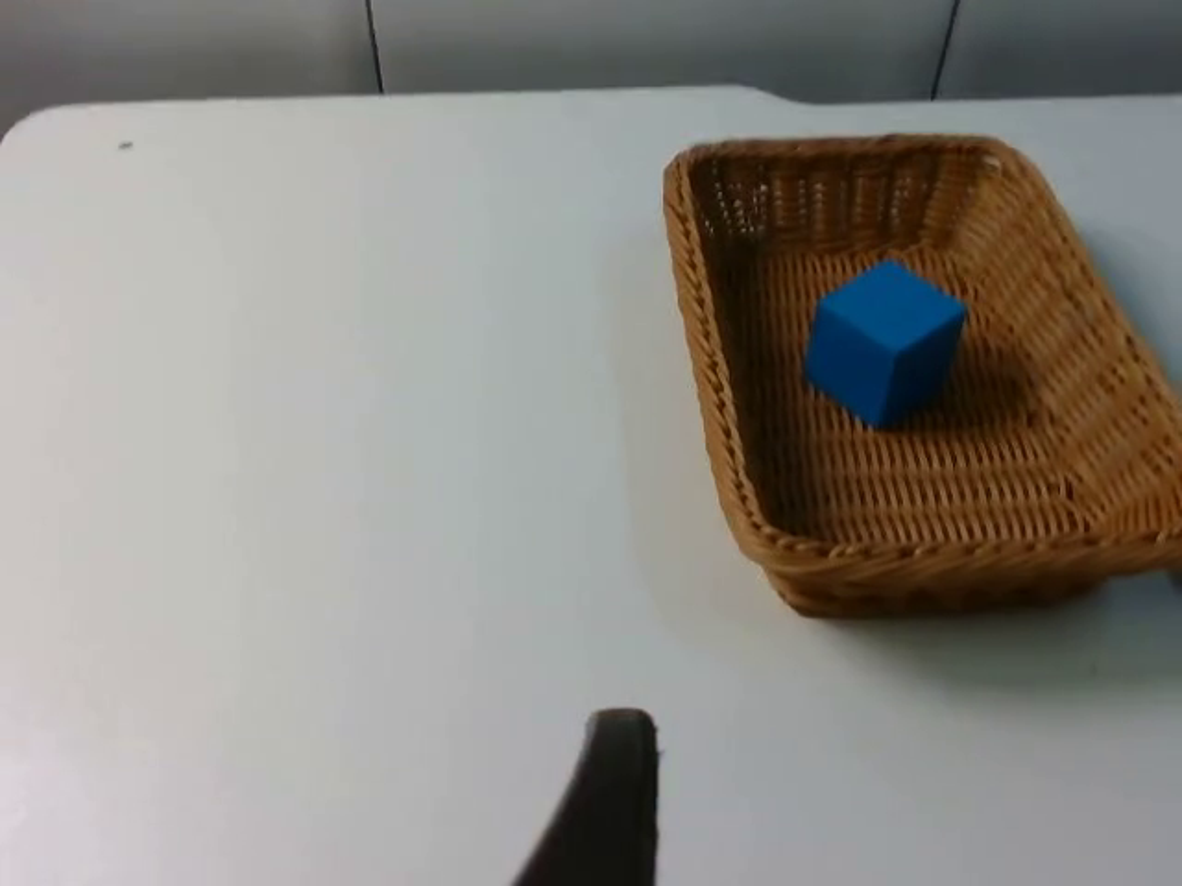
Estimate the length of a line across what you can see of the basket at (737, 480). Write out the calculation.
Physical size: about 20.1 cm
Edge pixels: (699, 400), (1135, 332)
Apparent size = sqrt((1135 - 699)^2 + (400 - 332)^2) = 441 px
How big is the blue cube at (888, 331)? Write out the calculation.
Physical size: about 7.1 cm
Edge pixels: (842, 406), (921, 279)
Apparent size = sqrt((921 - 842)^2 + (406 - 279)^2) = 150 px
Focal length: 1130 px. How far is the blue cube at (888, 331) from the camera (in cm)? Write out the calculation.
Distance from the camera = focal length * physical size / apparent size = 1130 * 7.1 / 150 = 53.5 cm
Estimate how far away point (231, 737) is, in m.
0.455
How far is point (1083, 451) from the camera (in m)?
0.527
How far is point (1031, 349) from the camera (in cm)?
57.6
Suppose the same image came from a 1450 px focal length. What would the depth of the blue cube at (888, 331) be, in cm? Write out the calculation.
Distance from the camera = focal length * physical size / apparent size = 1450 * 7.1 / 150 = 68.6 cm
